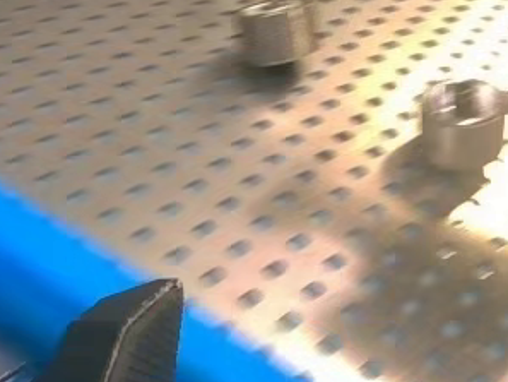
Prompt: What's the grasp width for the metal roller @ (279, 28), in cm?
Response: 3.3

